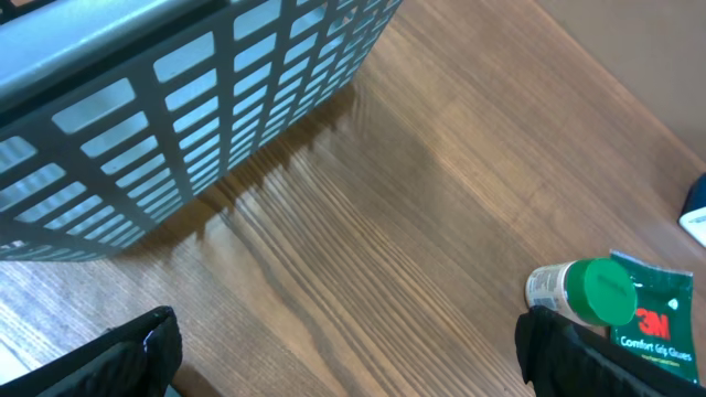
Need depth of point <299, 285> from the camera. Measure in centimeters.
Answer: 34.9 cm
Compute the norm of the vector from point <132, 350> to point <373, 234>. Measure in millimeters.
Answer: 318 mm
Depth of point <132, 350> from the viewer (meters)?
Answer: 0.076 m
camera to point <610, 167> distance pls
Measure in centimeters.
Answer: 52.3 cm
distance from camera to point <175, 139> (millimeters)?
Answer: 193 mm
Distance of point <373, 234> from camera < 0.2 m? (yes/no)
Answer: no
